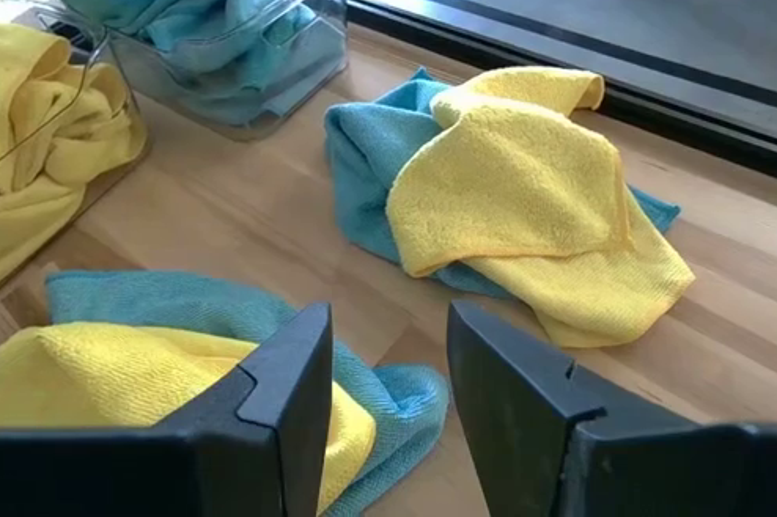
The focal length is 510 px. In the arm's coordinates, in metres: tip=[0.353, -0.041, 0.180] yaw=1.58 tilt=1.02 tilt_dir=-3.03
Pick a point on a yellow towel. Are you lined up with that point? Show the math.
Yellow towel: pixel (511, 201)
Spot straight below the gripper: (431, 496)
Offset right in the picture ≈ 0.062 m
Offset up in the picture ≈ 0.147 m
Picture right, in the arm's axes = (cos(yaw), sin(yaw)) = (cos(1.58), sin(1.58)) = (-0.009, 1.000)
Picture up, in the arm's axes = (-sin(yaw), cos(yaw)) = (-1.000, -0.009)
Move = offset right · picture right + offset up · picture up = 0.062 · (-0.009, 1.000) + 0.147 · (-1.000, -0.009) = (-0.148, 0.061) m
Target = tip + move = (0.353, -0.041) + (-0.148, 0.061) = (0.205, 0.020) m
Distance to move = √((-0.148)² + 0.061²) = 0.160 m
Lined up (within 0.02 m)? 0.160 ≥ 0.02, so no
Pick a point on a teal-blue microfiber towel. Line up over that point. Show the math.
Teal-blue microfiber towel: pixel (183, 299)
Spot straight below the gripper: (431, 496)
Offset right in the picture ≈ -0.144 m
Offset up in the picture ≈ 0.111 m
Picture right, in the arm's axes = (cos(yaw), sin(yaw)) = (cos(1.58), sin(1.58)) = (-0.009, 1.000)
Picture up, in the arm's axes = (-sin(yaw), cos(yaw)) = (-1.000, -0.009)
Move = offset right · picture right + offset up · picture up = -0.144 · (-0.009, 1.000) + 0.111 · (-1.000, -0.009) = (-0.110, -0.145) m
Target = tip + move = (0.353, -0.041) + (-0.110, -0.145) = (0.243, -0.186) m
Distance to move = √((-0.110)² + (-0.145)²) = 0.182 m
Already lined up (within 0.02 m)? 0.182 ≥ 0.02, so no
